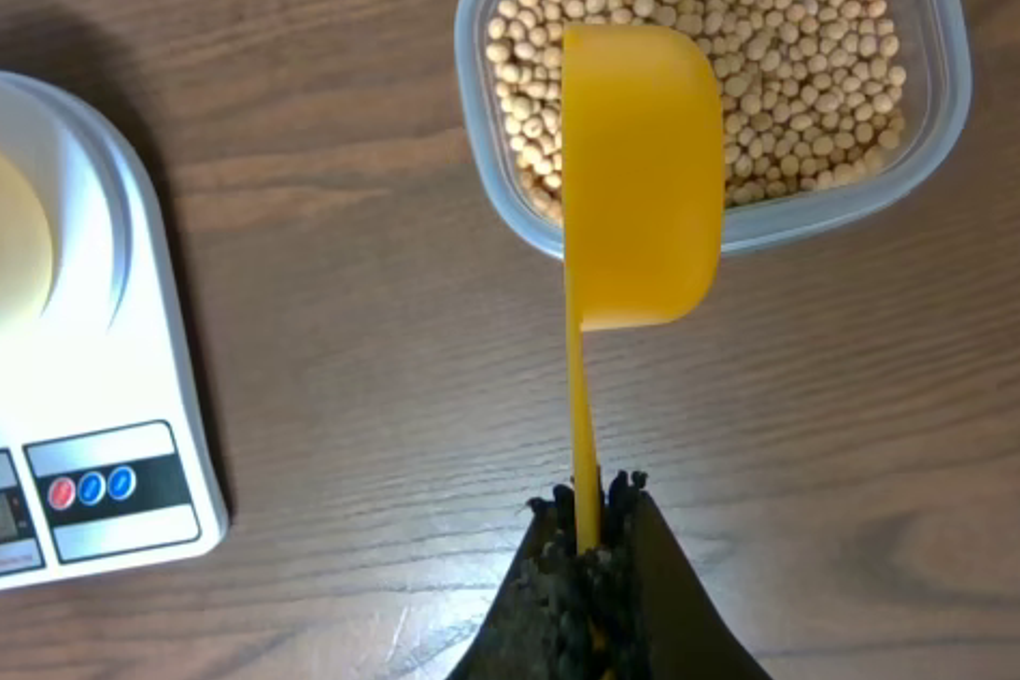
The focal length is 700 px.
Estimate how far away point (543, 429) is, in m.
0.301
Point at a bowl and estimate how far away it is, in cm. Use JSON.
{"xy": [758, 227], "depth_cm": 22.5}
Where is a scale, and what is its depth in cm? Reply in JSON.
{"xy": [54, 472], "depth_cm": 29.6}
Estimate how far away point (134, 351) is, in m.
0.289
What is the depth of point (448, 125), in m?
0.302
